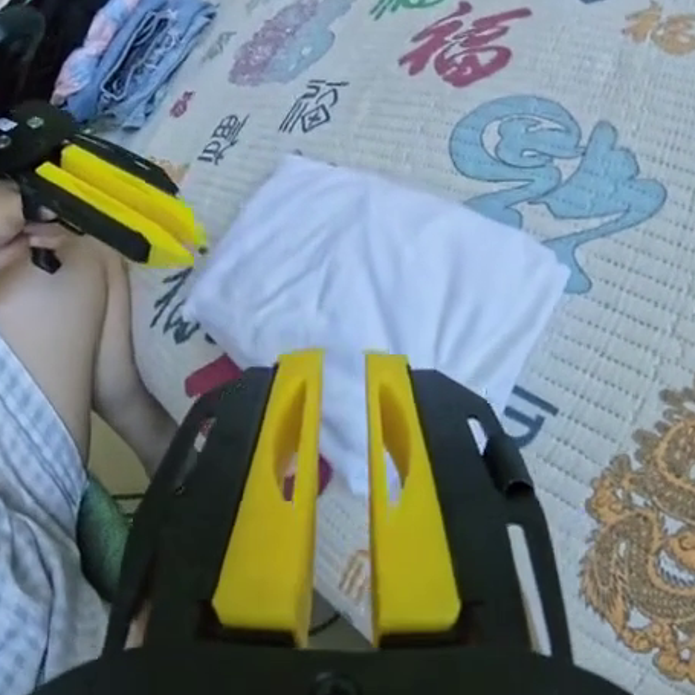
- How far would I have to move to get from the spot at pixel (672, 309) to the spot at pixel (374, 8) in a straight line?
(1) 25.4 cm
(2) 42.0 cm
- 2
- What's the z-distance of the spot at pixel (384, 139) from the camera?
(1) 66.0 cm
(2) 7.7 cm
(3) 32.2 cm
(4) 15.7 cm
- 3
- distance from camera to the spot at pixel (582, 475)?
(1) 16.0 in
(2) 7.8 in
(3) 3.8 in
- 2
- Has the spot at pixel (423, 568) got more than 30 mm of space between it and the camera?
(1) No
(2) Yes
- 2
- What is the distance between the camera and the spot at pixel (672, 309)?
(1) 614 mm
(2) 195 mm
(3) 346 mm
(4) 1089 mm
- 2
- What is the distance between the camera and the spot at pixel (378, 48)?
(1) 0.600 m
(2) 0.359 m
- 2
